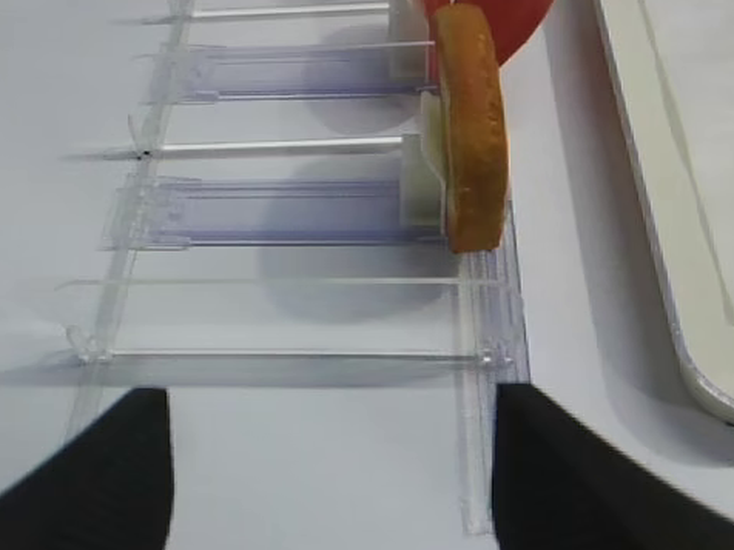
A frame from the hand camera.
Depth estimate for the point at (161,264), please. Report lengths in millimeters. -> 343 mm.
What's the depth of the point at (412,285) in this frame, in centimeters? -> 33.2 cm.
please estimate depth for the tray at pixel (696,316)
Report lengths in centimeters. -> 31.6 cm.
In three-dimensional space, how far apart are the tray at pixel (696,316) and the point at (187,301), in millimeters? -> 213 mm.
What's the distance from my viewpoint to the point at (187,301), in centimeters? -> 33.2 cm.
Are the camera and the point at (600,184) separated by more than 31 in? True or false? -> False.
